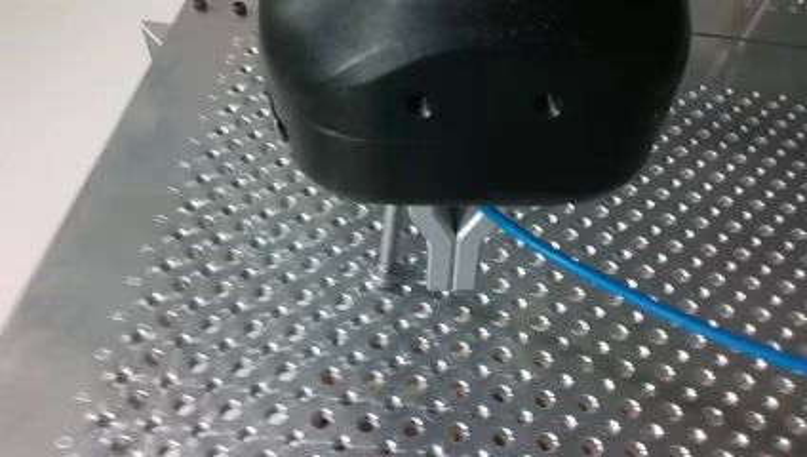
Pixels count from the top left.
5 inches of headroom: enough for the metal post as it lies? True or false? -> True
